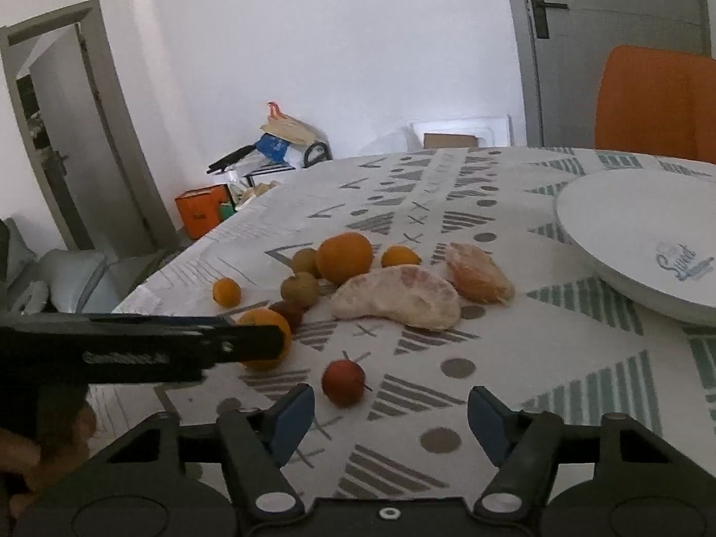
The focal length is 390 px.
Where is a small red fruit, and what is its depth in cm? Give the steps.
Location: (344, 382)
Edge pixels: (342, 359), (344, 408)
Size in pixels = √((344 - 342)² + (408 - 359)²) = 49 px
Real size ≈ 2.5 cm
Distance = focal length × real size / size in pixels = 390 × 2.5 / 49 = 19.9 cm
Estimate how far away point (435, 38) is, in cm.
131.9
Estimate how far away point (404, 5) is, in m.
1.273
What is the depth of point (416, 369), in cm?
20.0
